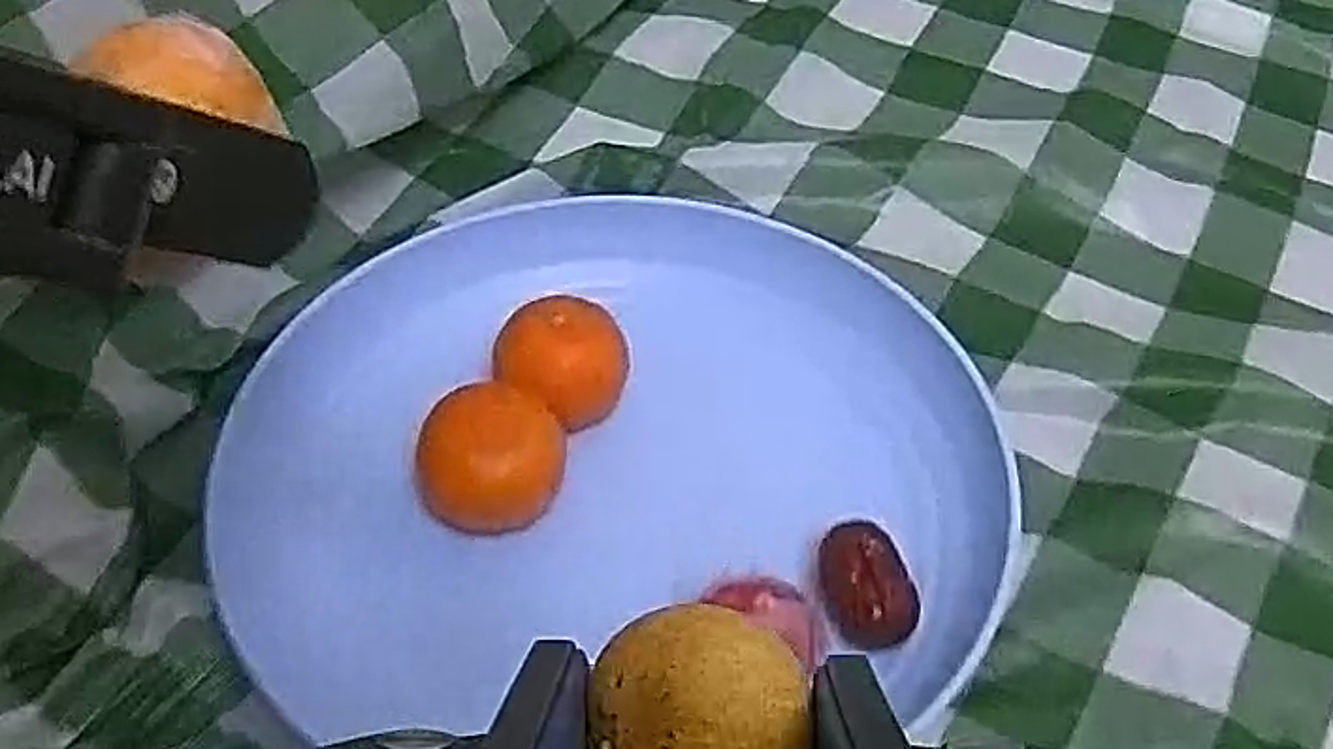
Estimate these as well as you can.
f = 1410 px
**To crop away whatever lies beyond the wrinkled brown date @ (867, 584), on the side opposite the orange @ (490, 456), which edge of the image would you trim, left or right?**
right

**If a crop mistakenly cut the wrinkled brown date @ (867, 584) out of the photo, which half was removed, left or right?**
right

